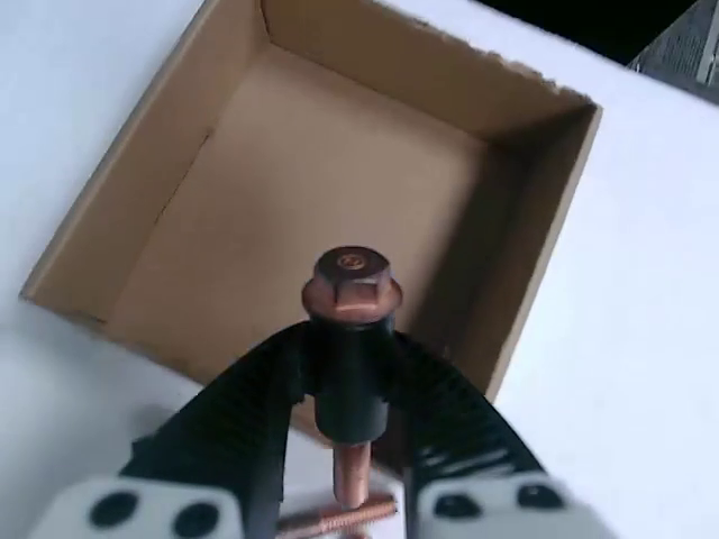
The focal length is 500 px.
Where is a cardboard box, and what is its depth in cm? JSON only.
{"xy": [281, 168], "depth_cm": 23.6}
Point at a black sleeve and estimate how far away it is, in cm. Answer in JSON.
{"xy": [348, 404], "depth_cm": 12.6}
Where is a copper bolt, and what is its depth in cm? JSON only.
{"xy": [351, 281], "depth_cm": 11.1}
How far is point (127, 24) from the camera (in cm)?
24.9
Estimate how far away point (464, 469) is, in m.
0.084
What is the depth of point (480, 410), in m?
0.101
